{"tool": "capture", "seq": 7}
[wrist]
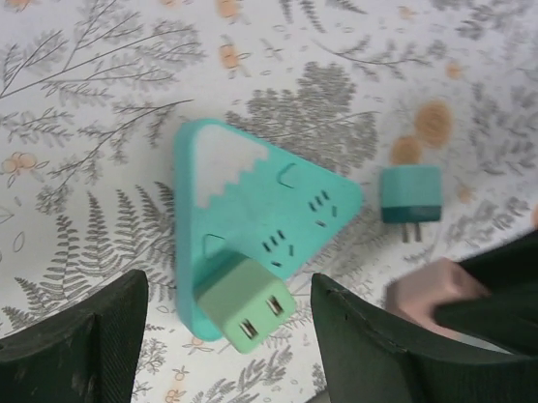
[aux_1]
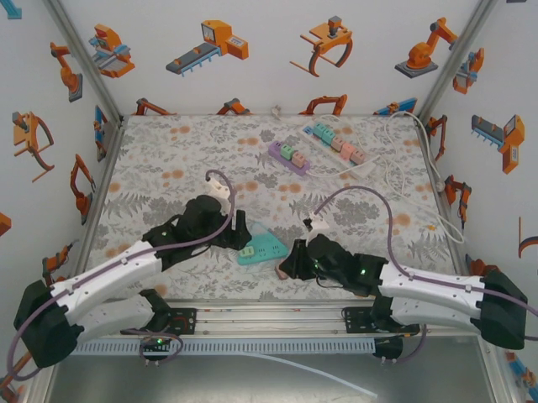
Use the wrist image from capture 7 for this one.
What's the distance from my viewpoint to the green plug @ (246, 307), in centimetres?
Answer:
18.9 cm
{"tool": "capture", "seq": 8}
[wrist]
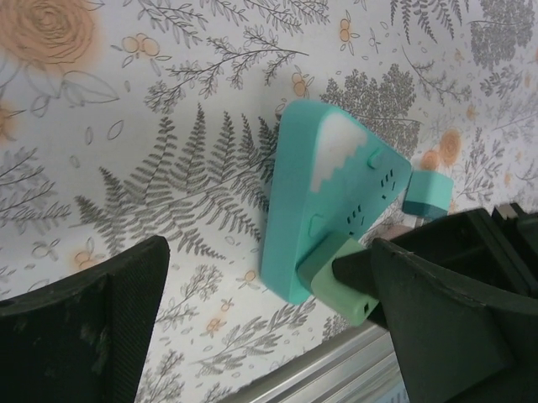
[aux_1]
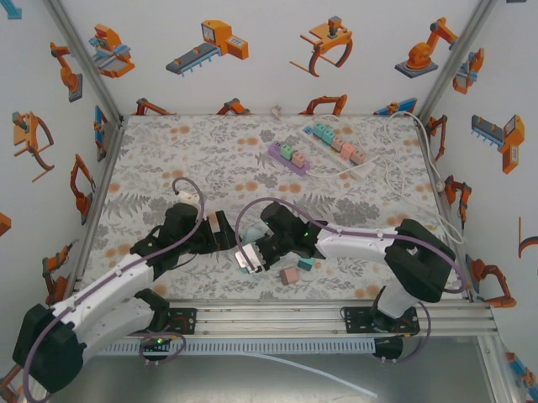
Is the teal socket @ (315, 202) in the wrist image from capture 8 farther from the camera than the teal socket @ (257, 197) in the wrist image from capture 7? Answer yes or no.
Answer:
no
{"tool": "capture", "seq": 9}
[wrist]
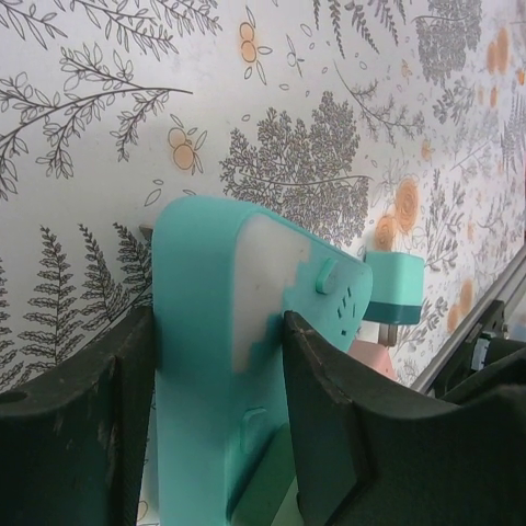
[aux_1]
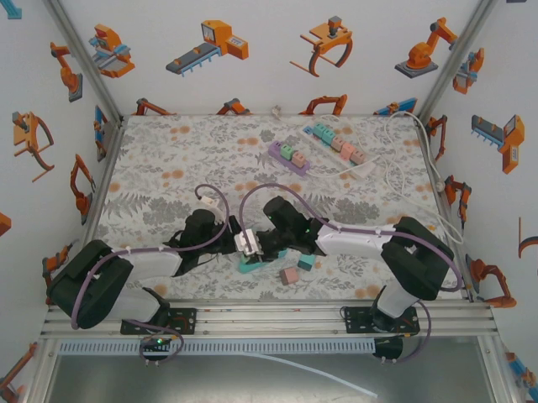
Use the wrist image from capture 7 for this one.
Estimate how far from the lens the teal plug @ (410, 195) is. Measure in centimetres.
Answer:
28.5 cm
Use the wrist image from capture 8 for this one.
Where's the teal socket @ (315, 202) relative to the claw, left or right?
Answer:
right
